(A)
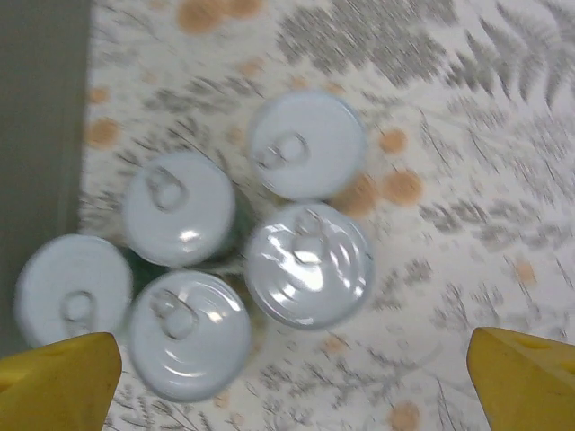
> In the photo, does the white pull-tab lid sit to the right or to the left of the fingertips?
left
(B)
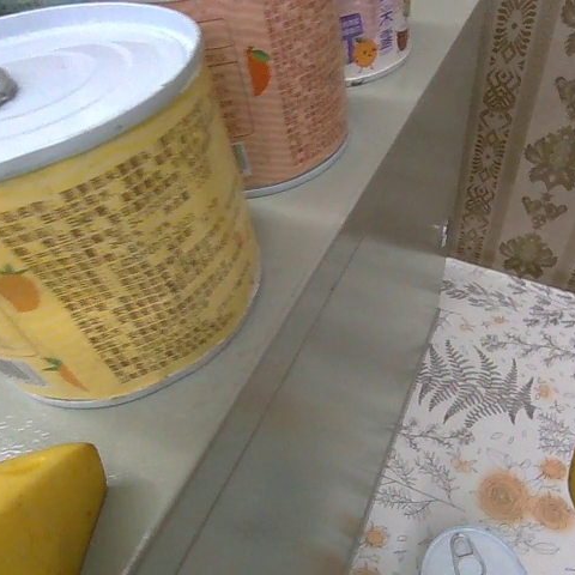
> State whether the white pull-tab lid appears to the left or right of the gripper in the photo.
right
